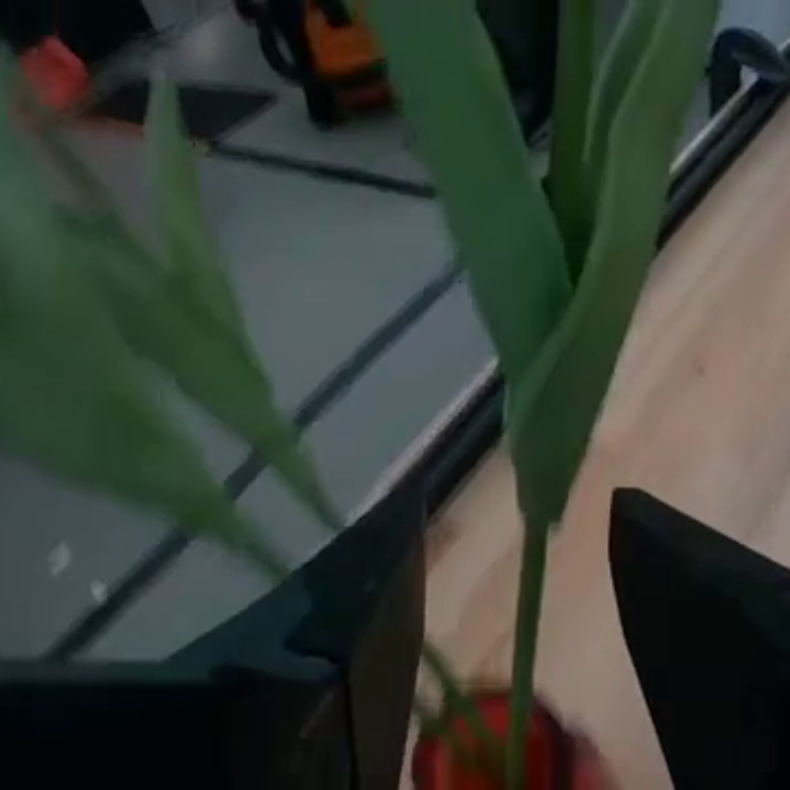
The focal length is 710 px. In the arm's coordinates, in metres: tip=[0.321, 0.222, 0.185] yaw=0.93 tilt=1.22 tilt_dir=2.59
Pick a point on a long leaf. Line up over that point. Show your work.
Long leaf: at (446, 75)
Spot straight below the gripper: (529, 525)
Offset right in the picture ≈ 0.003 m
Offset up in the picture ≈ 0.023 m
Picture right, in the arm's axes = (cos(yaw), sin(yaw)) = (cos(0.93), sin(0.93)) = (0.598, 0.802)
Picture up, in the arm's axes = (-sin(yaw), cos(yaw)) = (-0.802, 0.598)
Move = offset right · picture right + offset up · picture up = 0.003 · (0.598, 0.802) + 0.023 · (-0.802, 0.598) = (-0.017, 0.016) m
Goal = tip + move = (0.321, 0.222) + (-0.017, 0.016) = (0.304, 0.238) m
Length of the move = √((-0.017)² + 0.016²) = 0.023 m
Lined up before the move (within 0.02 m)? 0.023 ≥ 0.02, so no
